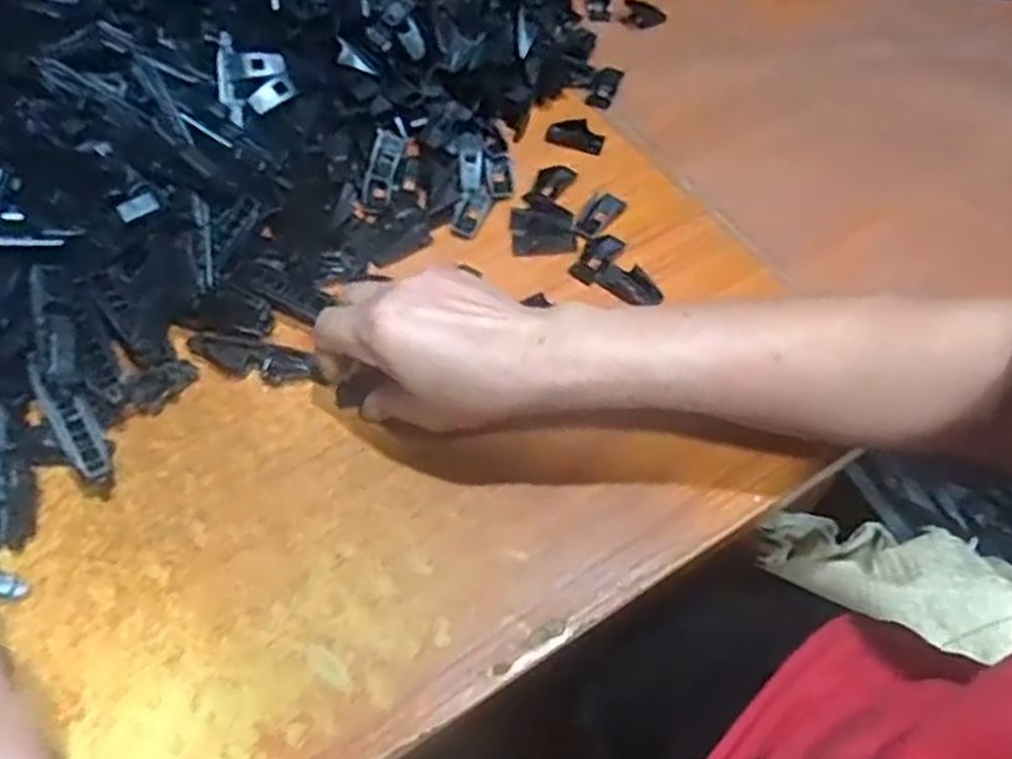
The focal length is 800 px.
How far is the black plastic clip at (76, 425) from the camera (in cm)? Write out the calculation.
Opposite edges: (32, 359), (105, 490)
Physical size ≈ 7.7 cm
Size in pixels = sqrt((105 - 32)^2 + (490 - 359)^2) = 150 px
Depth = focal length * physical size / size in pixels = 800 * 7.7 / 150 = 41.1 cm
